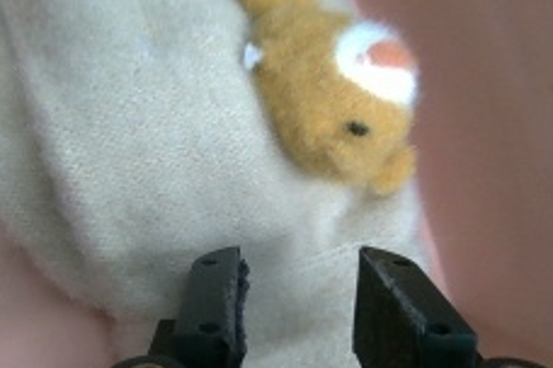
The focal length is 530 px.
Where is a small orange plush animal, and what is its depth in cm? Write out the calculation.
Pixel: (331, 61)
Edges: (263, 98), (399, 38)
Size in the image = √((399 − 263)² + (98 − 38)²) = 149 px
Physical size ≈ 3.3 cm
Depth = focal length × physical size / size in the image = 530 × 3.3 / 149 = 11.7 cm
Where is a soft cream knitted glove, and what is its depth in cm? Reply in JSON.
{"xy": [178, 180], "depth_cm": 10.2}
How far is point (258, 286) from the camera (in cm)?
9.7
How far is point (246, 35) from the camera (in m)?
0.112
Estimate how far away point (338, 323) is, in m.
0.107
